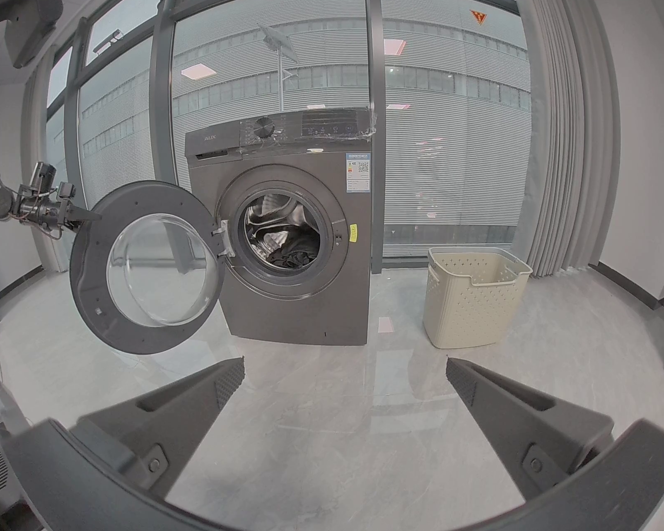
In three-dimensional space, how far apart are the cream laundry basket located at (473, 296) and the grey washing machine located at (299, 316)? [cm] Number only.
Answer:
61.7
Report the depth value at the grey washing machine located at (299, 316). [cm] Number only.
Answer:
78.5
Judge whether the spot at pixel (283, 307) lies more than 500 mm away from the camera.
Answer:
yes
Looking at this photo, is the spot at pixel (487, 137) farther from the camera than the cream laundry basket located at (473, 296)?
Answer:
yes
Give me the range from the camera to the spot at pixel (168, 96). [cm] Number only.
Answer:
103.7
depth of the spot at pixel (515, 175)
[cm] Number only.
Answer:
110.7
